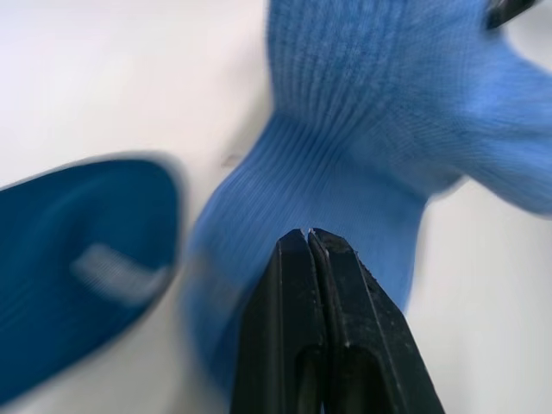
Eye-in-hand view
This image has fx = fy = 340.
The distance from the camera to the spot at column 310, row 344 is 5.7cm.
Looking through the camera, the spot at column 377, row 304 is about 6.5cm away.
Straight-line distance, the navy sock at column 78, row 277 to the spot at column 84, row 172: 4.8cm.
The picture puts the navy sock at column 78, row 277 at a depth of 12.8cm.
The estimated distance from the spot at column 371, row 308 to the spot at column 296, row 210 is 7.0cm.
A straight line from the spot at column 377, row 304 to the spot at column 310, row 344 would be 1.6cm long.
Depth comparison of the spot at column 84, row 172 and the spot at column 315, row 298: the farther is the spot at column 84, row 172.
